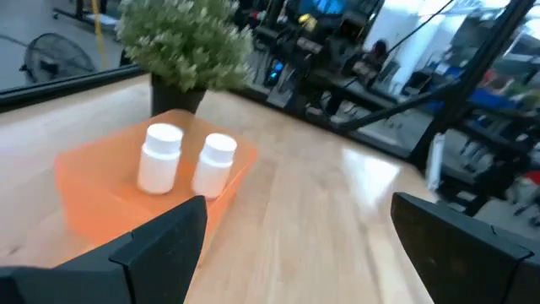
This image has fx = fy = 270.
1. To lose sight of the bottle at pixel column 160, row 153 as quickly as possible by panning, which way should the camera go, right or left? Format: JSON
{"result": "right"}
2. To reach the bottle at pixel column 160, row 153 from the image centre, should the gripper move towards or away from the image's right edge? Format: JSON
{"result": "away from"}
